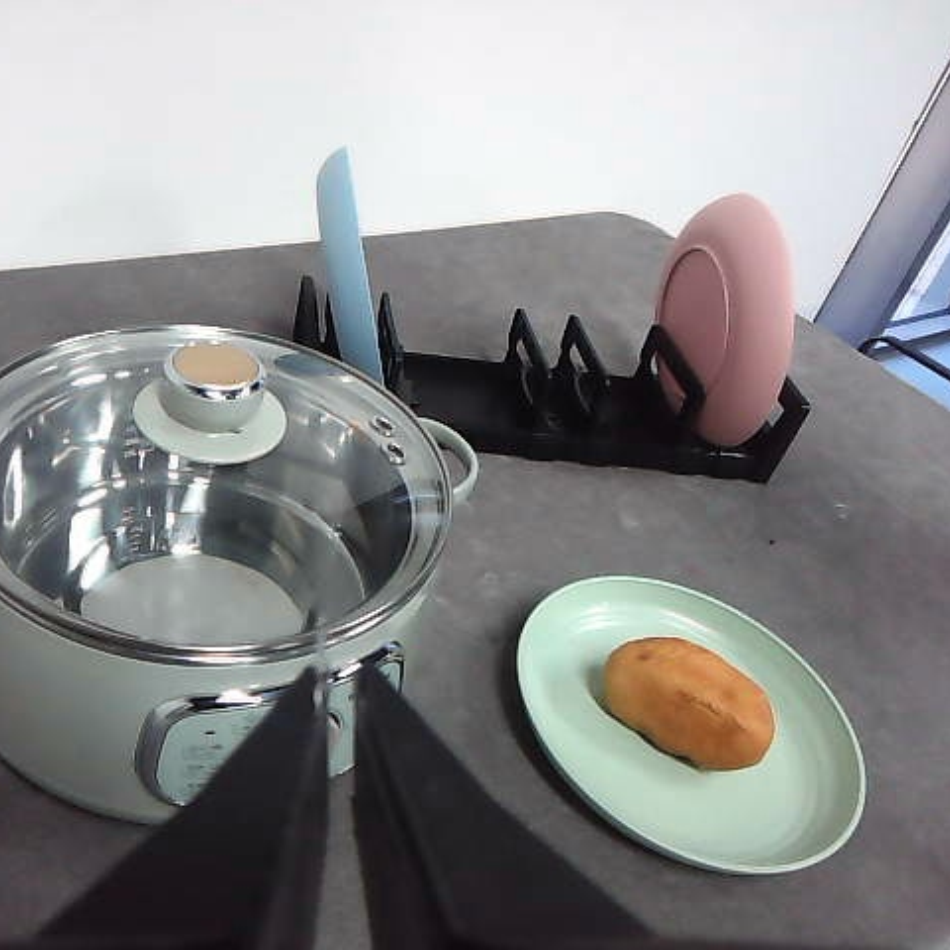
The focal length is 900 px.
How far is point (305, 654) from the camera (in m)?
0.364
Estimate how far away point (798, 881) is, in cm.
47.8
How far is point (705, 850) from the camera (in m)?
0.478
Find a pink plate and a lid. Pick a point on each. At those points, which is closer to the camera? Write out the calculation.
Pink plate: at (725, 297), depth ~ 67.5 cm
Lid: at (250, 553), depth ~ 54.1 cm
Compare the depths: 54.1 < 67.5
Closer to the camera: lid
